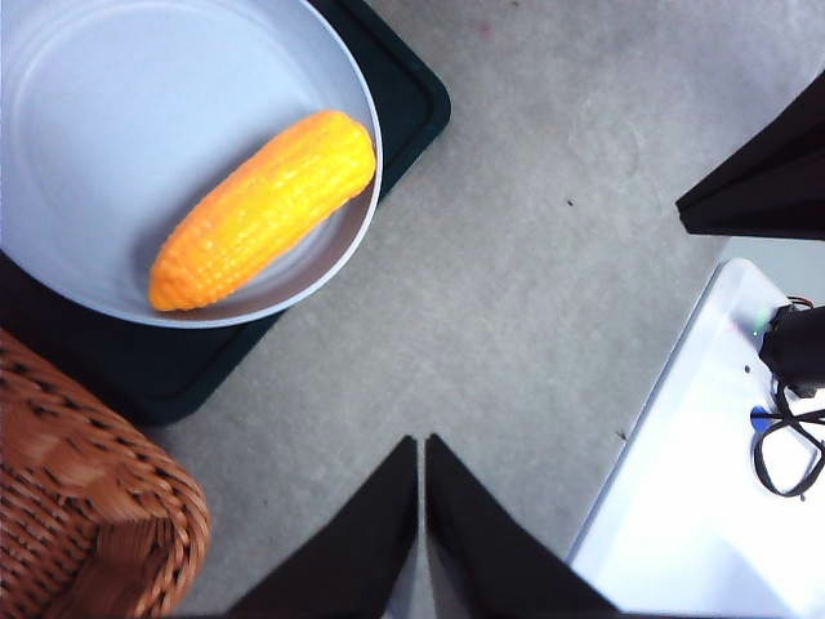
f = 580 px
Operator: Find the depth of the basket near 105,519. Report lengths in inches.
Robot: Approximately 10.2 in.
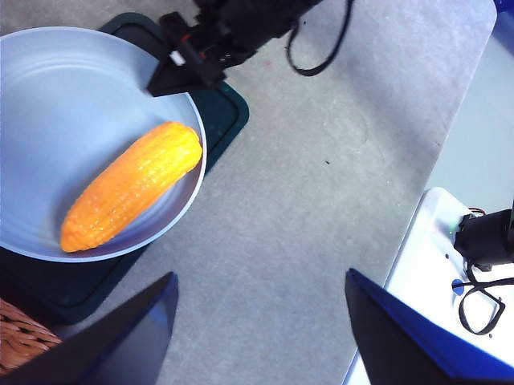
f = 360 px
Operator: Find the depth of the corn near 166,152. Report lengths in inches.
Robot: Approximately 12.1 in.
